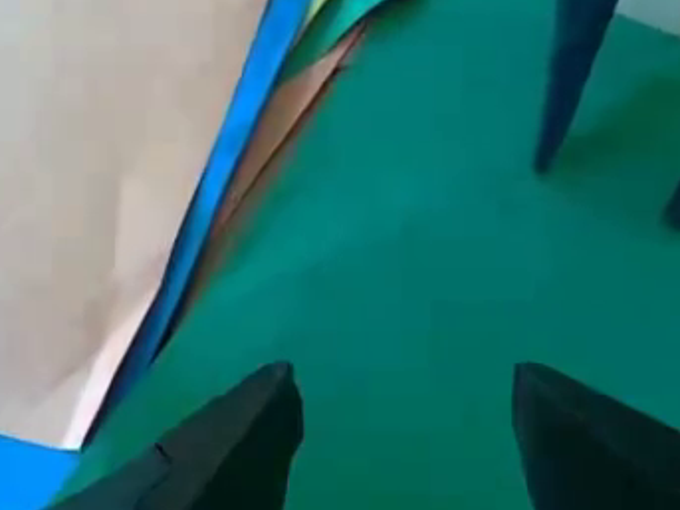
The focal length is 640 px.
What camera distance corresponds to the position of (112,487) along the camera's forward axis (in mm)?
63

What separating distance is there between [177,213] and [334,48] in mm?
80

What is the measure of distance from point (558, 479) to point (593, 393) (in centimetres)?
1.3

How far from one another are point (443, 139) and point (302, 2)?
0.072m

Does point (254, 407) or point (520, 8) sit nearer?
point (254, 407)

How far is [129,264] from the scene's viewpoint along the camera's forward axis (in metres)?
0.181

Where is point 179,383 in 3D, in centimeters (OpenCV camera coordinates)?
(-4.2, 3.4, 16.8)

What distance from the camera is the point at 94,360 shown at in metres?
0.169

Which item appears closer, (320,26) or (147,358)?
(147,358)

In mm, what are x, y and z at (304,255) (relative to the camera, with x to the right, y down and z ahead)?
(-10, 0, 185)

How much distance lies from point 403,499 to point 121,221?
11.0 cm

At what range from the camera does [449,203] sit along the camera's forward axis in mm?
194

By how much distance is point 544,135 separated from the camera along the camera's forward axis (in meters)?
0.195

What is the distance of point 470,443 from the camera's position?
163 mm

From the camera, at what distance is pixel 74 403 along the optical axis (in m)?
0.164

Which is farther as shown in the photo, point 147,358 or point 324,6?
point 324,6

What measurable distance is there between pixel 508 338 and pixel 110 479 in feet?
0.428

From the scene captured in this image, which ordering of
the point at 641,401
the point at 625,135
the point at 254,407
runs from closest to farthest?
the point at 254,407 → the point at 641,401 → the point at 625,135

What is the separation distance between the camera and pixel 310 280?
0.182 meters

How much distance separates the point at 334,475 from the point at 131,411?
0.180ft

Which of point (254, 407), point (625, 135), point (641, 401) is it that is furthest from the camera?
point (625, 135)

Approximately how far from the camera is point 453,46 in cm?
22.2

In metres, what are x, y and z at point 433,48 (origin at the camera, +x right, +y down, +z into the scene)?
(0.032, -0.070, 0.221)
